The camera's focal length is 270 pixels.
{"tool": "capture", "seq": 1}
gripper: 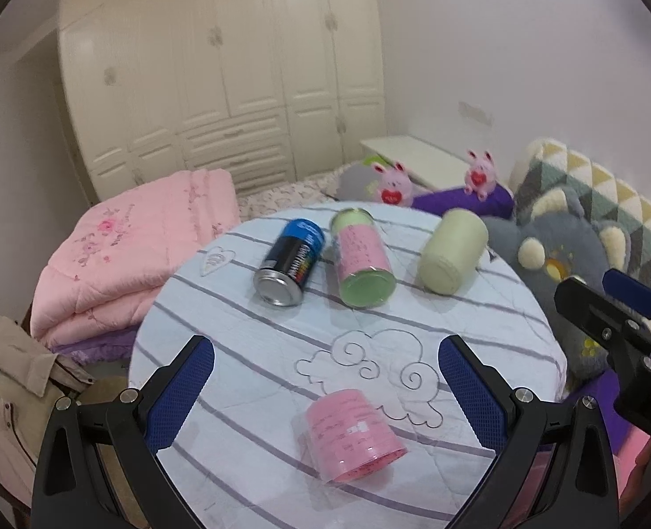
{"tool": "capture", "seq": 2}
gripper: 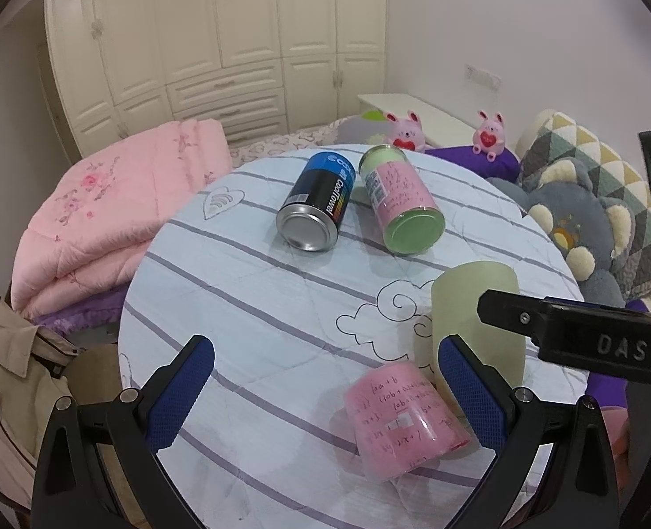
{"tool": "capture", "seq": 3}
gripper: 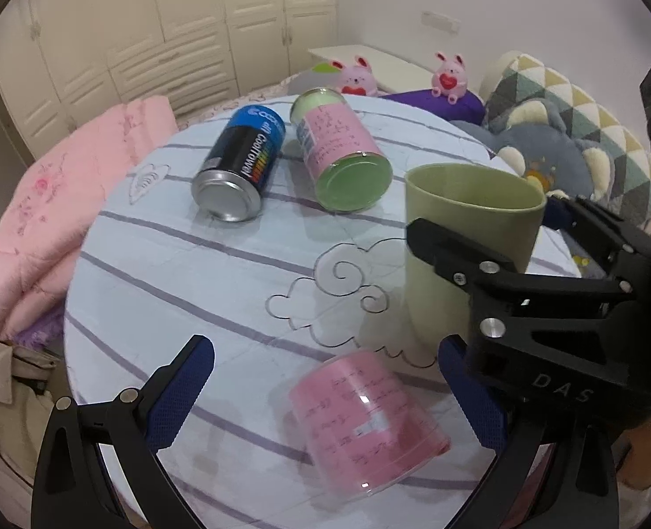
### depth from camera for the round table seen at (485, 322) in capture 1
28.0 centimeters.

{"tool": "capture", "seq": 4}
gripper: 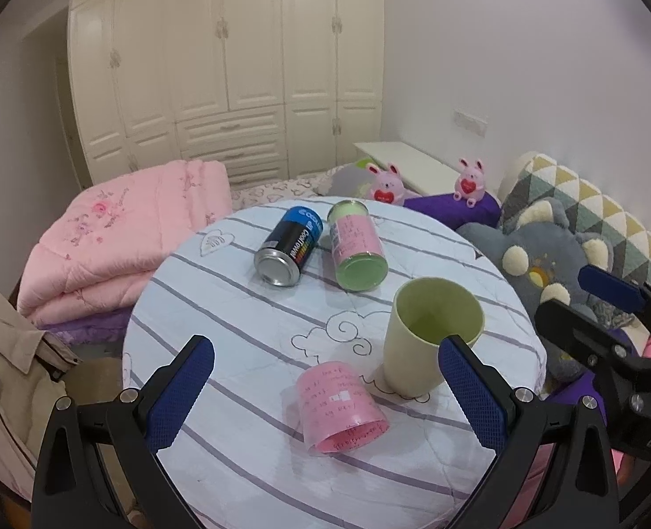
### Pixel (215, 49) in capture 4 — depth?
124.3 centimeters.

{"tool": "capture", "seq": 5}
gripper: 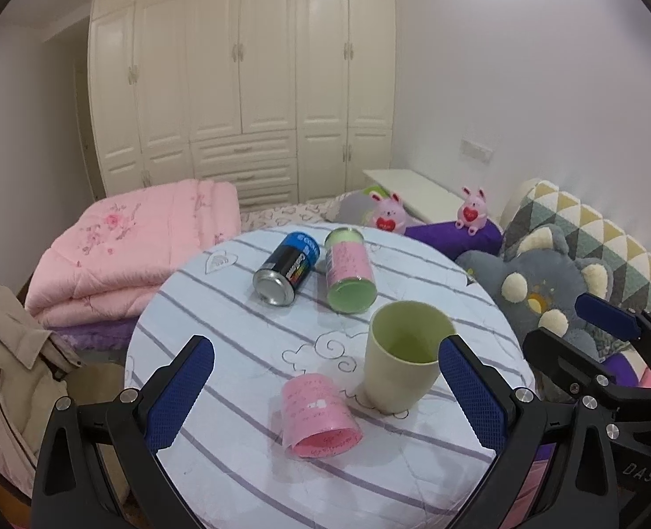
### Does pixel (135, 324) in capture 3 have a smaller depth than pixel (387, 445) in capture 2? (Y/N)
N.

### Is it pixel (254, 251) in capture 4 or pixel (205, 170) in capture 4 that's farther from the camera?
Pixel (205, 170) in capture 4.

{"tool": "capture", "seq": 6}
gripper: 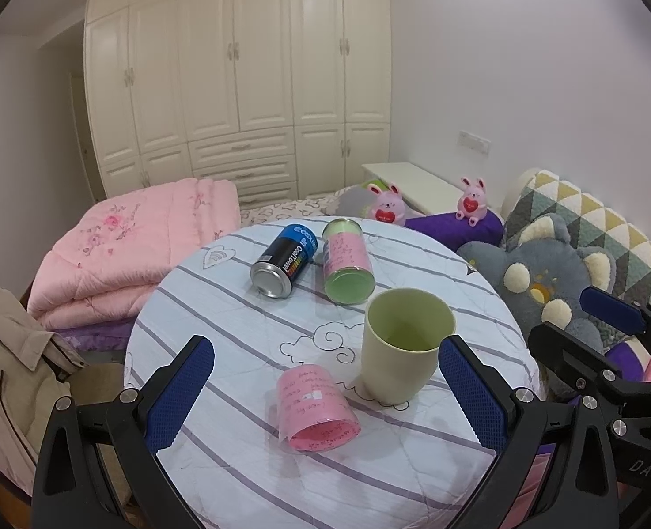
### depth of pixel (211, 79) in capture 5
141.0 centimeters.

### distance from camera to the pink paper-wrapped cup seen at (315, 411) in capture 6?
18.5 centimeters.

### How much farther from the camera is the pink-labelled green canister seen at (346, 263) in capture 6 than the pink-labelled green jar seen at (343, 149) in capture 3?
14.8 centimeters.

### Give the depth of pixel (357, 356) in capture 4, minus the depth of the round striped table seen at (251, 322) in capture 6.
-6.6 centimeters.

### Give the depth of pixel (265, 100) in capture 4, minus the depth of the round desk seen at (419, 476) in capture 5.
141.7 centimeters.

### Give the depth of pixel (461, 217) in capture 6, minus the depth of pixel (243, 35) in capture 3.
-36.4 centimeters.

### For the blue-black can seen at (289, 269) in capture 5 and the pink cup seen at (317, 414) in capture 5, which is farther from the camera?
The blue-black can.

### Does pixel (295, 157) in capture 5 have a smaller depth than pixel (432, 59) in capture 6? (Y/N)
N.

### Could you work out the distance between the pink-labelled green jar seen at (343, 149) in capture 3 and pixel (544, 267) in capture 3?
21.3 centimeters.

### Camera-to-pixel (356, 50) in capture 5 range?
152.1 centimeters.

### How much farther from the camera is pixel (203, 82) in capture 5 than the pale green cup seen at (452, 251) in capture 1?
110.5 centimeters.

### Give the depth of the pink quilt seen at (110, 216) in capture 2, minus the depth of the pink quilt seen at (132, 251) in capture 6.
-16.5 centimeters.

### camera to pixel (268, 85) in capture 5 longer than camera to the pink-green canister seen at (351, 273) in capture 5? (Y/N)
Y.

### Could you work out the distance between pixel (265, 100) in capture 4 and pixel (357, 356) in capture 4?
185.5 centimeters.

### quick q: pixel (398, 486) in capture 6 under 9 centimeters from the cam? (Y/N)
N.

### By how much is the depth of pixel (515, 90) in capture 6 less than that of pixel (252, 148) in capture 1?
96.4 centimeters.

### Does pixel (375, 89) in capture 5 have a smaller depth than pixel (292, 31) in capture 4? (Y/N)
N.

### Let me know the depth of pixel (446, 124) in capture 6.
133.1 centimeters.

